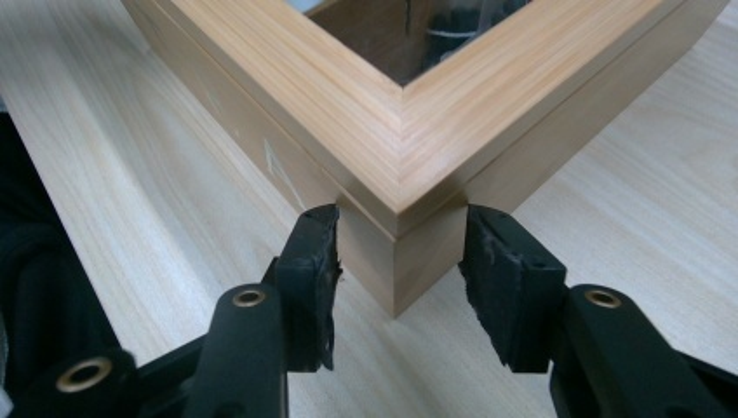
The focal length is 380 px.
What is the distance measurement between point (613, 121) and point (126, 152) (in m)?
0.252

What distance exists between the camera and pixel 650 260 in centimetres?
15.4

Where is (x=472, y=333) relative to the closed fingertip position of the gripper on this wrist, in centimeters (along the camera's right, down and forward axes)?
(3.1, 3.9, 3.1)

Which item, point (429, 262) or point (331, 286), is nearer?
point (331, 286)

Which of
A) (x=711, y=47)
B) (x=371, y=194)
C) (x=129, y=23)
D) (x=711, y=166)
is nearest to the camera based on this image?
(x=371, y=194)

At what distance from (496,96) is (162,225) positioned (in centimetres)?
15.6

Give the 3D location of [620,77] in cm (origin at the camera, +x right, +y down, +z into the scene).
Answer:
(8.6, -4.5, 12.7)

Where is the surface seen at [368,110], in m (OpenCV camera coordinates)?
(0.000, -0.022, 0.085)

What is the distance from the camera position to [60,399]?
0.051 meters

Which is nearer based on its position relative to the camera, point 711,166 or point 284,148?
point 284,148

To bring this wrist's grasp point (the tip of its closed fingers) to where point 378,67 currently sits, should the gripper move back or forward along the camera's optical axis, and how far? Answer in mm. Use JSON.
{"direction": "forward", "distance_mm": 51}

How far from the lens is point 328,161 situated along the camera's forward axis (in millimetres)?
81

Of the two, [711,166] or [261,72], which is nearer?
[261,72]

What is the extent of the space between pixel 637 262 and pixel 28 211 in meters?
0.316

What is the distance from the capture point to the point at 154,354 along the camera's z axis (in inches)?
5.75

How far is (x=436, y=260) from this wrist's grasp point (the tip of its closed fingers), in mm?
15

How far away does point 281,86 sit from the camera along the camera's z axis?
0.266 feet

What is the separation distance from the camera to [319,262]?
0.073 m

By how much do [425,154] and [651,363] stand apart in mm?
56

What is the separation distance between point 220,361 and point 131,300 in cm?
13.1

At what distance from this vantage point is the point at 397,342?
144mm

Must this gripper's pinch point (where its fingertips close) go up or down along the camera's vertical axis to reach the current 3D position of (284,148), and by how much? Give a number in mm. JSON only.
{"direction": "up", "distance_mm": 25}

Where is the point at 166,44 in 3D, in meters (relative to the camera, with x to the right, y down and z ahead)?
(-0.099, -0.081, 0.184)

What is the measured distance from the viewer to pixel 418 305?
0.150m

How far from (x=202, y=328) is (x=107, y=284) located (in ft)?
0.166

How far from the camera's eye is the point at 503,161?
3.58 inches

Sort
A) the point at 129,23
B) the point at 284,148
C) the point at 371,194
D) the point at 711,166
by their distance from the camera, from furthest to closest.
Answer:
the point at 129,23 > the point at 711,166 > the point at 284,148 > the point at 371,194
